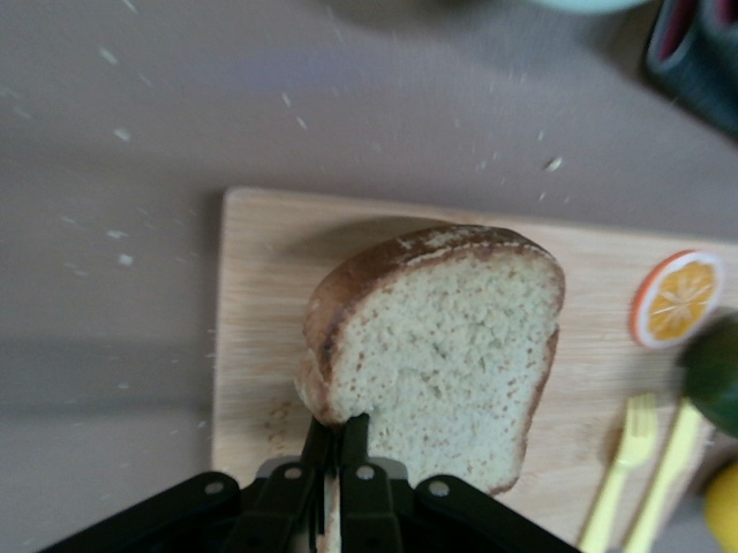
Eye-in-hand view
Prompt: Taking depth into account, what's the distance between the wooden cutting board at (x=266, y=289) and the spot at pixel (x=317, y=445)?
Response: around 0.063 m

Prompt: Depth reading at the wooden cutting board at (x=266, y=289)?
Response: around 0.171 m

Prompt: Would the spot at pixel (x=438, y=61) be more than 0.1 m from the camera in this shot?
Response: yes

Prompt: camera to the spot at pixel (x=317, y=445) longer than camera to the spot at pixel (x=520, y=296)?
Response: no

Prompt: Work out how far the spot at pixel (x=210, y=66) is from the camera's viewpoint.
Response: around 0.150 m

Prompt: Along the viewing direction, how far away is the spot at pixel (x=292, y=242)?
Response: around 0.168 m

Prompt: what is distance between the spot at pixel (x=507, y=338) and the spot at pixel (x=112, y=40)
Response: around 0.164 m

